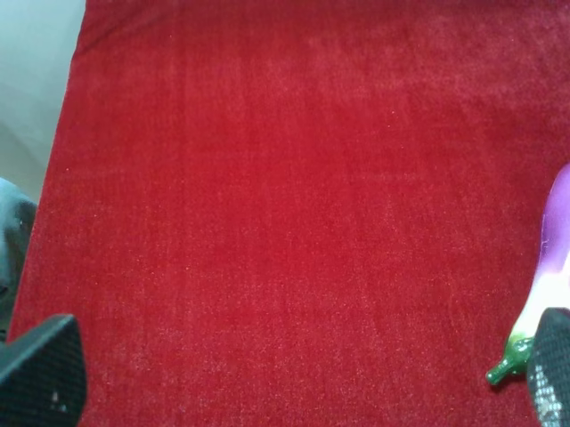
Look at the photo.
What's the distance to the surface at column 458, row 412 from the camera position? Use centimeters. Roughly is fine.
Approx. 35 cm

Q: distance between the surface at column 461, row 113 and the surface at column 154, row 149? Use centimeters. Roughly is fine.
Approx. 27 cm

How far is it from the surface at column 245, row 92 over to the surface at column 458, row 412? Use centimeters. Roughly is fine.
Approx. 33 cm

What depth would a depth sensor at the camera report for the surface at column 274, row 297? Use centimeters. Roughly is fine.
Approx. 40 cm

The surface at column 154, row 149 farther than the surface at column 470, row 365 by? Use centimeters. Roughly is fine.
Approx. 11 cm

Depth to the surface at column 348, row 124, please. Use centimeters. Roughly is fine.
Approx. 49 cm

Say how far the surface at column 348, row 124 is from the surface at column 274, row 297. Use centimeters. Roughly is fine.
Approx. 18 cm

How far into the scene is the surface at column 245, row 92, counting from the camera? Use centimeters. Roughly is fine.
Approx. 51 cm

